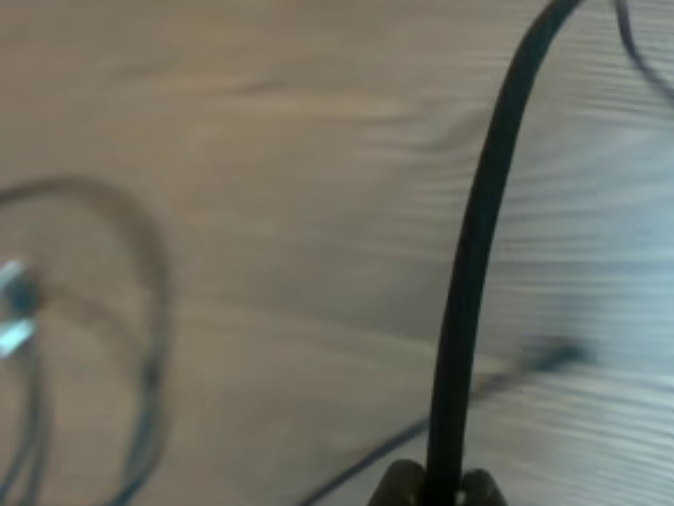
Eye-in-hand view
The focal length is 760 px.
The spot at pixel (353,248) sits 39.7 centimeters from the camera.
Between the spot at pixel (278,171) and the spot at pixel (663,495), the one lying at greater depth is the spot at pixel (278,171).
The distance separating the spot at pixel (75,201) and the spot at pixel (353,248) is roughly 15.9 centimeters.
The spot at pixel (371,61) has a depth from the camera of 39.7 centimeters.
The spot at pixel (171,138) is at a depth of 42.7 centimeters.
